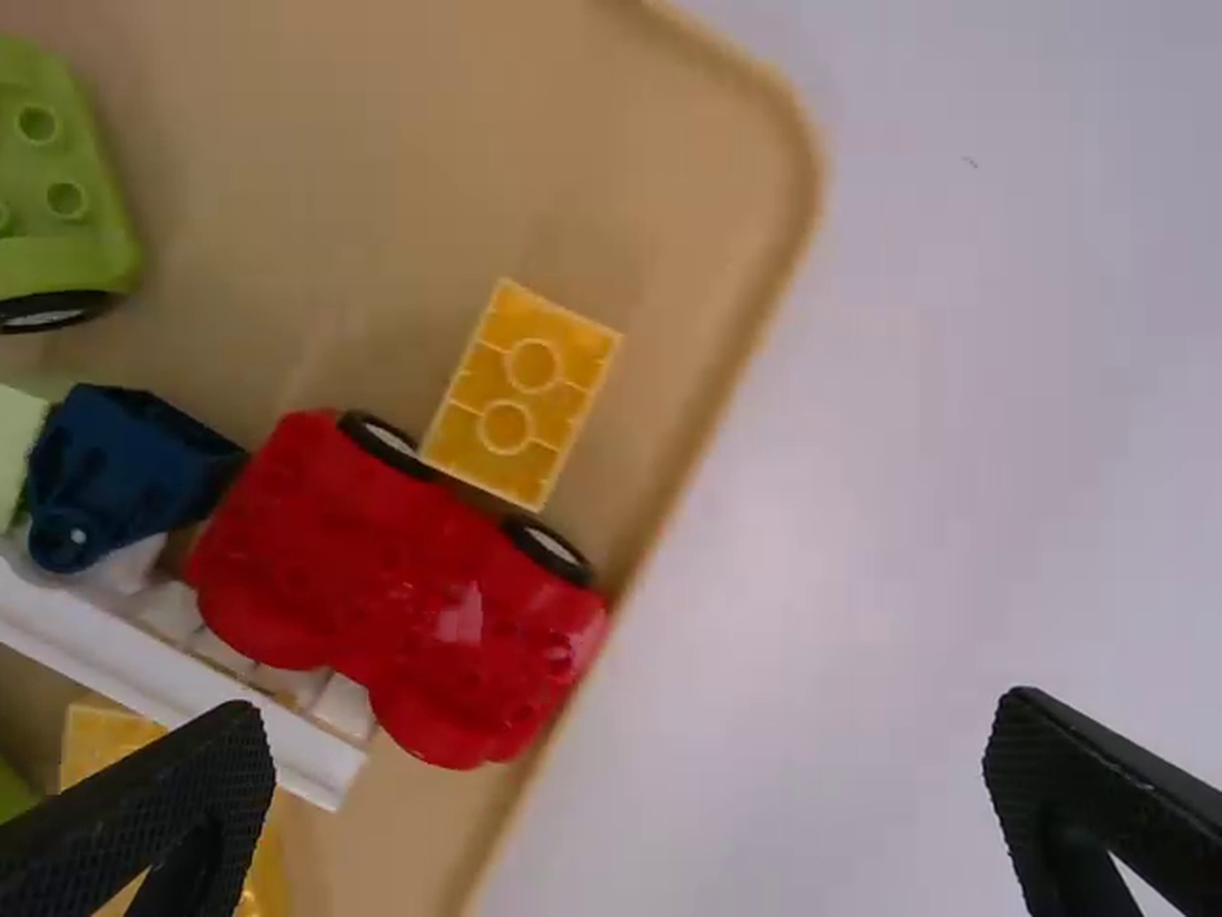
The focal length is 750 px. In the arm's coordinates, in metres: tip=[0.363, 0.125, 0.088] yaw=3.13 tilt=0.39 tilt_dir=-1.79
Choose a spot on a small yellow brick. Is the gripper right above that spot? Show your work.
Small yellow brick: pixel (520, 396)
Where the gripper would land: (595, 557)
Offset right in the image ~ -0.019 m
Offset up in the image ~ 0.045 m
Image right, in the arm's axes = (cos(yaw), sin(yaw)) = (cos(3.13), sin(3.13)) = (-1.000, 0.012)
Image up, in the arm's axes = (-sin(yaw), cos(yaw)) = (-0.012, -1.000)
Move = offset right * image right + offset up * image up = -0.019 * (-1.000, 0.012) + 0.045 * (-0.012, -1.000) = (0.018, -0.045) m
New position = tip + move = (0.363, 0.125) + (0.018, -0.045) = (0.381, 0.080) m
Distance to move = sqrt(0.018**2 + (-0.045)**2) = 0.048 m
Lined up (within 0.02 m)? 0.048 >= 0.02, so no
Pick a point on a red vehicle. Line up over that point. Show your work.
Red vehicle: pixel (392, 593)
Where the gripper would land: (595, 557)
Offset right in the image ~ -0.050 m
Offset up in the image ~ -0.002 m
Image right, in the arm's axes = (cos(yaw), sin(yaw)) = (cos(3.13), sin(3.13)) = (-1.000, 0.012)
Image up, in the arm's axes = (-sin(yaw), cos(yaw)) = (-0.012, -1.000)
Move = offset right * image right + offset up * image up = -0.050 * (-1.000, 0.012) + (-0.002) * (-0.012, -1.000) = (0.050, 0.001) m
New position = tip + move = (0.363, 0.125) + (0.050, 0.001) = (0.413, 0.126) m
Distance to move = sqrt(0.050**2 + 0.001**2) = 0.050 m
Lined up before moving (within 0.02 m)? 0.050 >= 0.02, so no
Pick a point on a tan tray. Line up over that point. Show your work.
Tan tray: pixel (690, 190)
Where the gripper would land: (595, 557)
Offset right in the image ~ 0.026 m
Offset up in the image ~ 0.100 m
Image right, in the arm's axes = (cos(yaw), sin(yaw)) = (cos(3.13), sin(3.13)) = (-1.000, 0.012)
Image up, in the arm's axes = (-sin(yaw), cos(yaw)) = (-0.012, -1.000)
Move = offset right * image right + offset up * image up = 0.026 * (-1.000, 0.012) + 0.100 * (-0.012, -1.000) = (-0.027, -0.100) m
New position = tip + move = (0.363, 0.125) + (-0.027, -0.100) = (0.336, 0.025) m
Distance to move = sqrt((-0.027)**2 + (-0.100)**2) = 0.104 m
Lined up before moving (within 0.02 m)? 0.104 >= 0.02, so no
